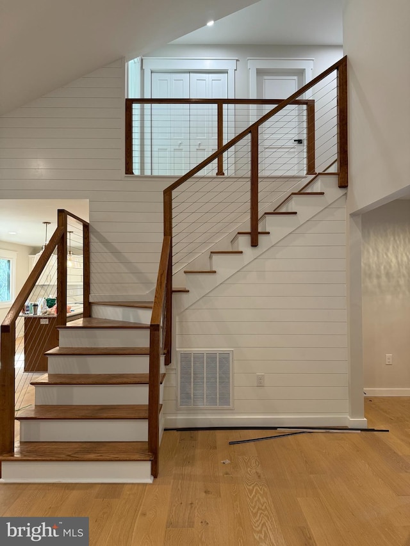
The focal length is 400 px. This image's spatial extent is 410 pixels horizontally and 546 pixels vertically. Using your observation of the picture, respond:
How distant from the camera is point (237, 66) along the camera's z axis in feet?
19.4

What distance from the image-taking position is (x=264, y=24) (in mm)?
5461

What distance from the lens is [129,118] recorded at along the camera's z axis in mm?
4648

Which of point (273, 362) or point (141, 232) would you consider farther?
point (141, 232)

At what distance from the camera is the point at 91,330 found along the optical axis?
374 cm

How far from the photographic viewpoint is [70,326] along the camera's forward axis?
3750mm

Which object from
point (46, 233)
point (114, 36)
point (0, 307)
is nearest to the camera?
point (114, 36)

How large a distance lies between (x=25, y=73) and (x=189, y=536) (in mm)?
4417

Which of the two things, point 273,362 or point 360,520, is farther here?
point 273,362

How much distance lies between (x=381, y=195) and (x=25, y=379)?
5.14 m

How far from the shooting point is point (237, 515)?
93.2 inches

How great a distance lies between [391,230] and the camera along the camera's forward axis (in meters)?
4.95

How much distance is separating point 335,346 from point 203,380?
1.34 meters

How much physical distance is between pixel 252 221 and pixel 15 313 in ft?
7.26

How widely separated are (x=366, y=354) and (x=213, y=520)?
10.7 ft

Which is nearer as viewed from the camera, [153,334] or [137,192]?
[153,334]

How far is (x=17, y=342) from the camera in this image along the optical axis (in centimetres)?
1015

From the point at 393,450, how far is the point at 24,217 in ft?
19.2

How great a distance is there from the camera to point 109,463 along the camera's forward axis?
2.76 meters

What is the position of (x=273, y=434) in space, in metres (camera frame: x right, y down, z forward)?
(0.64, 1.49, 3.68)

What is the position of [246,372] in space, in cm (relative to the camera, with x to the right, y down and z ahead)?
(40, 98, 389)

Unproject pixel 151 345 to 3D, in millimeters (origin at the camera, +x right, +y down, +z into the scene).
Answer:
(-379, 517, 2816)

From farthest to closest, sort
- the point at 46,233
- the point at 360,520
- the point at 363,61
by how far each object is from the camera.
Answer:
1. the point at 46,233
2. the point at 363,61
3. the point at 360,520
